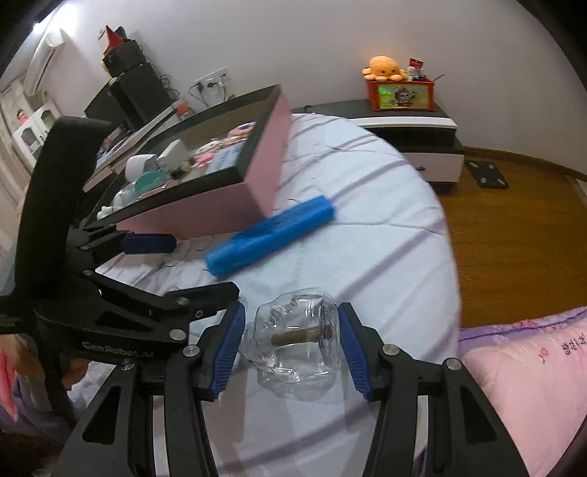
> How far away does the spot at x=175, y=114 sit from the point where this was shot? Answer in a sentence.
Measured from the camera, the spot at x=175, y=114 is 106.7 centimeters away.
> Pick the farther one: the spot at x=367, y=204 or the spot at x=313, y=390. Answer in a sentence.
Between the spot at x=367, y=204 and the spot at x=313, y=390, the object deeper in the scene is the spot at x=367, y=204.
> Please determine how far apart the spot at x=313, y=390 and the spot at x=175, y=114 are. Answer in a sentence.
distance from the spot at x=313, y=390 to the spot at x=175, y=114 is roughly 150.4 centimeters
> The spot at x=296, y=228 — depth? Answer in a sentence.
Relative to the camera, the spot at x=296, y=228 sits at a depth of 15.7 centimeters.
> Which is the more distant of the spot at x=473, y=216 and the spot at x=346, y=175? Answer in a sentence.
Between the spot at x=346, y=175 and the spot at x=473, y=216, the one that lies farther from the camera is the spot at x=473, y=216.
